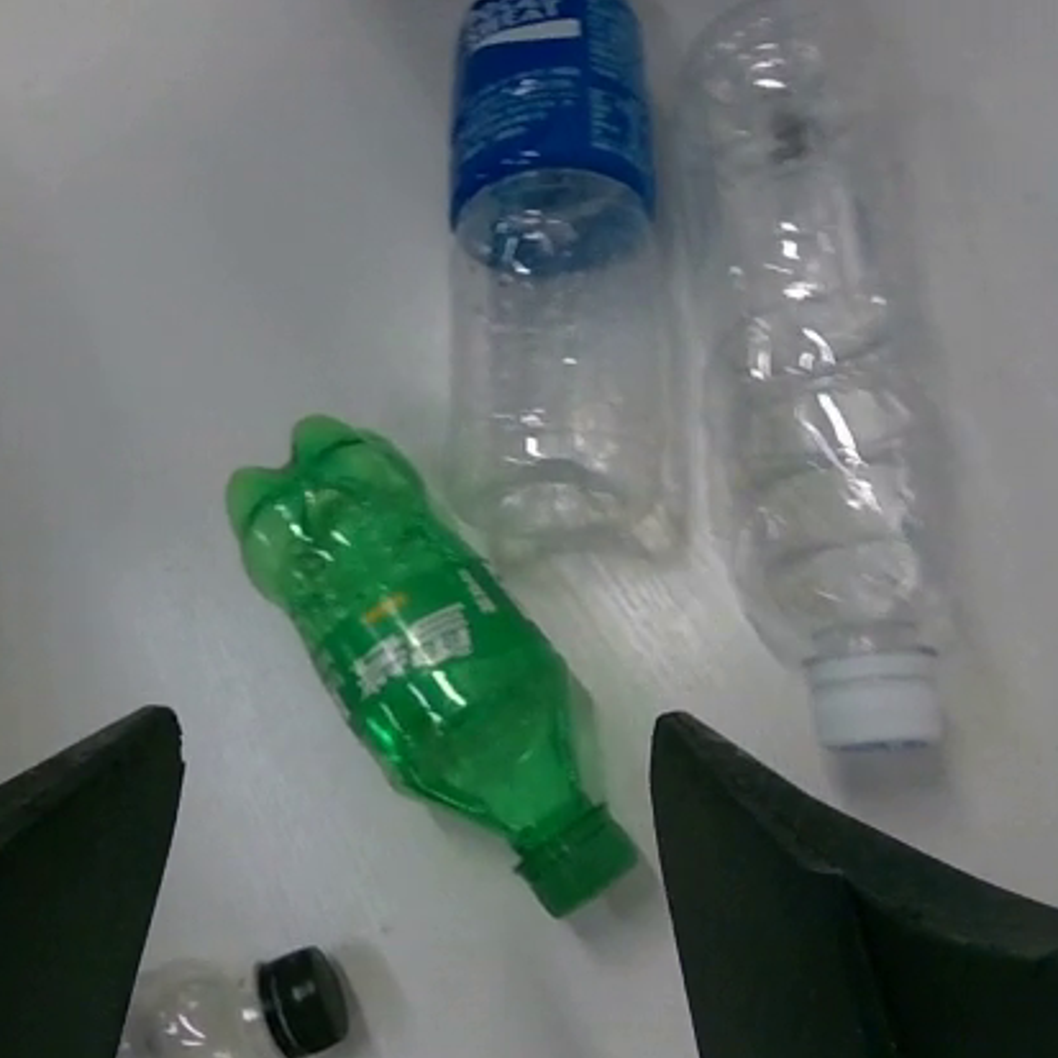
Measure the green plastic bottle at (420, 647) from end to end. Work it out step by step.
Physical span ≈ 15.2 cm
Edges: (283, 468), (605, 887)
Span in pixels = √((605 - 283)² + (887 - 468)²) = 528 px
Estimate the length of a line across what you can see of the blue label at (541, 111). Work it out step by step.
Physical span ≈ 6.0 cm
Edges: (454, 111), (649, 111)
Span in pixels = 649 - 454 = 195 px
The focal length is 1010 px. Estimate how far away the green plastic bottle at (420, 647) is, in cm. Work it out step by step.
Depth = focal length × physical span / span in pixels = 1010 × 15.2 / 528 = 29.1 cm
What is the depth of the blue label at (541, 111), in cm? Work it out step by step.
Depth = focal length × physical span / span in pixels = 1010 × 6.0 / 195 = 31.1 cm
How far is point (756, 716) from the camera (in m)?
0.29
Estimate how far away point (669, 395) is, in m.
0.32
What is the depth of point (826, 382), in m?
0.31
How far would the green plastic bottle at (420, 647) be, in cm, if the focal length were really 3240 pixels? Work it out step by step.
Depth = focal length × physical span / span in pixels = 3240 × 15.2 / 528 = 93.3 cm
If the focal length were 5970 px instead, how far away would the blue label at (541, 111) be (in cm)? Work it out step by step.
Depth = focal length × physical span / span in pixels = 5970 × 6.0 / 195 = 183.7 cm
